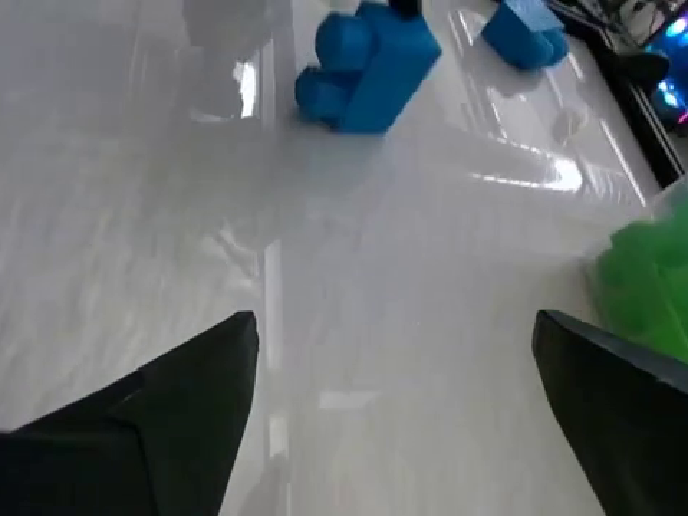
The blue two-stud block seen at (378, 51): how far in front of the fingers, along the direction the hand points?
About 154 millimetres along the axis.
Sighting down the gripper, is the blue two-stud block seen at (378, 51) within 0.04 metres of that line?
No
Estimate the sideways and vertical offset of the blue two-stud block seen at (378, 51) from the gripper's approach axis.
Move the gripper 3 millimetres right and 71 millimetres up.
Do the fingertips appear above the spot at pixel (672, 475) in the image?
Yes.
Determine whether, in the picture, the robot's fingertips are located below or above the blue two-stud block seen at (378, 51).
The robot's fingertips appear below the blue two-stud block seen at (378, 51) in the picture.
